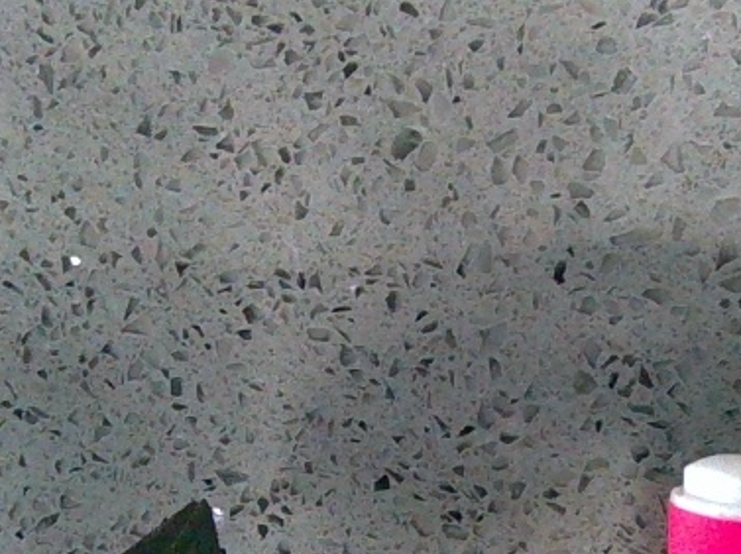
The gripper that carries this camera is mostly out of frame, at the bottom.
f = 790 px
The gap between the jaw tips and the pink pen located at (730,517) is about 2.5 cm.
